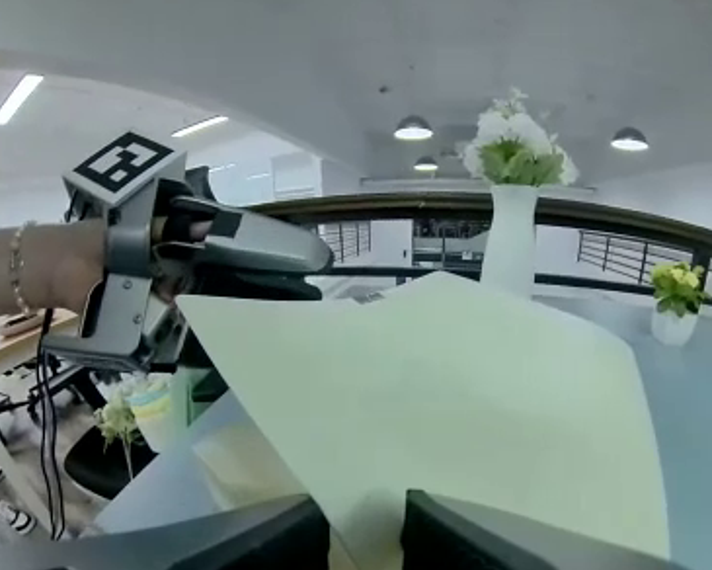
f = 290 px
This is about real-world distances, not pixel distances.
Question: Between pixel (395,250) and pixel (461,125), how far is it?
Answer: 2609 mm or so.

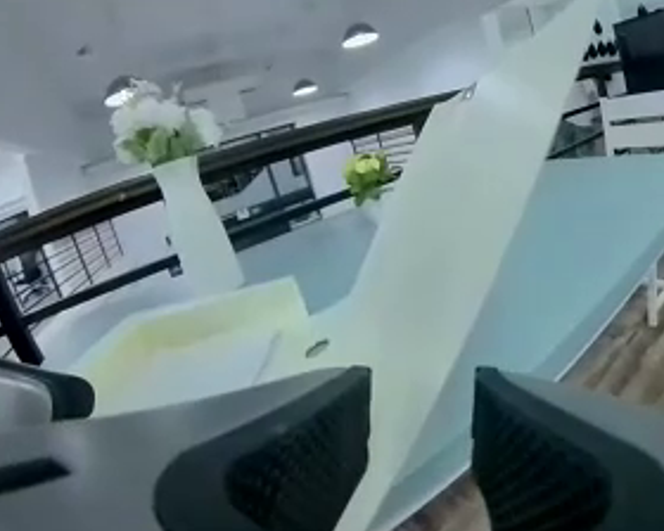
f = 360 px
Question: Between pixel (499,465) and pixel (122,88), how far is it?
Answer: 4601 mm or so.

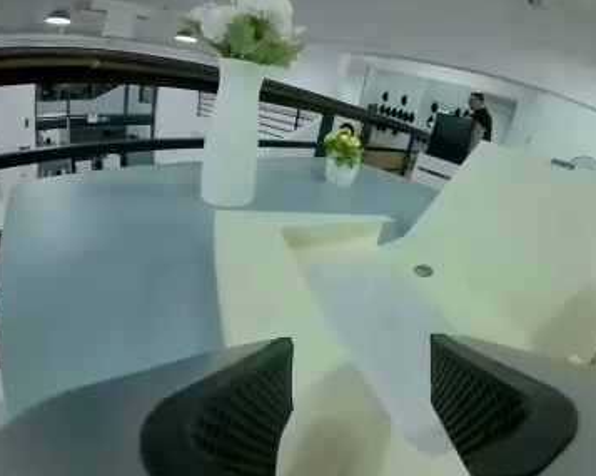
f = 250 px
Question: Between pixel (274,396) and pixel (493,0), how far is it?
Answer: 4447 mm or so.

